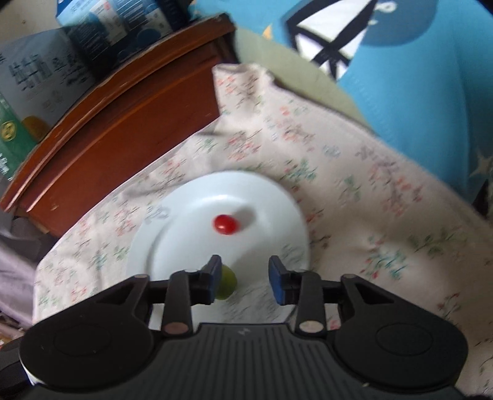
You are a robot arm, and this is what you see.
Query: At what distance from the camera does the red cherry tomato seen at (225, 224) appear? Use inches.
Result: 8.7 in
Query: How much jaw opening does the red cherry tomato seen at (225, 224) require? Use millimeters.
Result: 26 mm
